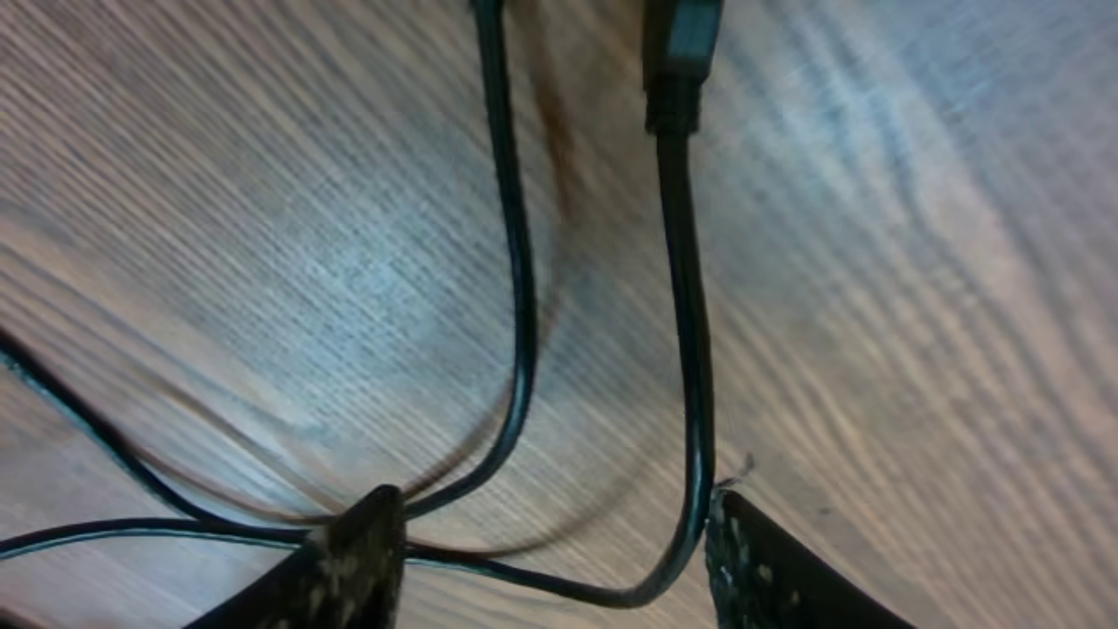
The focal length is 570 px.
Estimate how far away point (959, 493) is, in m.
0.150
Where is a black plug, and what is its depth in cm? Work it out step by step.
Position in the image: (673, 112)
Opposite edges: (645, 68), (710, 68)
Span in the image = 710 - 645 = 65 px
Physical span ~ 1.2 cm
Distance = focal length * physical span / span in the image = 570 * 1.2 / 65 = 10.5 cm
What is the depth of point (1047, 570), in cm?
15.9
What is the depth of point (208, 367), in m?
0.159
